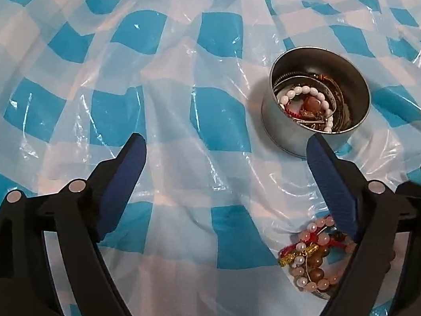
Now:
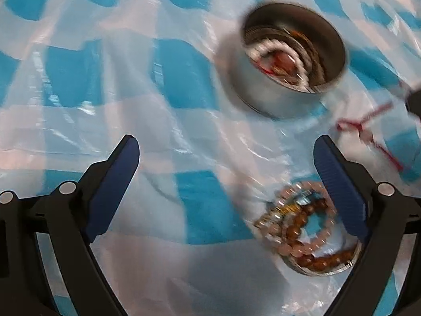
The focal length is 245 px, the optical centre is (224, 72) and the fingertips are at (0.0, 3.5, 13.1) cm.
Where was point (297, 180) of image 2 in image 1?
[321, 214]
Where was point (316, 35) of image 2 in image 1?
[343, 77]
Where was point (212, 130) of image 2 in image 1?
[245, 169]
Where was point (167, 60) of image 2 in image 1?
[204, 106]
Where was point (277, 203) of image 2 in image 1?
[302, 234]
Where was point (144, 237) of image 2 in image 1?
[180, 261]
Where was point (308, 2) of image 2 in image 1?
[334, 44]
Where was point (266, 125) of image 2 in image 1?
[296, 164]
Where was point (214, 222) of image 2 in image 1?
[244, 250]
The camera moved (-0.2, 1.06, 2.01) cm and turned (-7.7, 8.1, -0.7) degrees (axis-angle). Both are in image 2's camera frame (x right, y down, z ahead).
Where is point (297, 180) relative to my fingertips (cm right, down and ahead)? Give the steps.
In image 1: (321, 214)
Lens distortion: too large to triangulate
Estimated depth ~ 16.5 cm
Right of the camera ~ 5.5 cm
Down from the camera ~ 8.2 cm
From the fingertips = (right, down, depth) - fingertips = (5.5, 8.2, 16.5) - (0.0, 3.5, 13.1) = (5.5, 4.7, 3.4) cm
Between the fingers? no
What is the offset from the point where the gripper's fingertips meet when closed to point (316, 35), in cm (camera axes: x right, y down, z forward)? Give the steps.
In image 1: (343, 77)
Lens distortion: too large to triangulate
Estimated depth ~ 22.3 cm
Right of the camera ~ 8.9 cm
Down from the camera ~ -3.6 cm
From the fingertips = (right, down, depth) - fingertips = (8.9, -3.6, 22.3) - (0.0, 3.5, 13.1) = (8.9, -7.1, 9.2) cm
Between the fingers? no
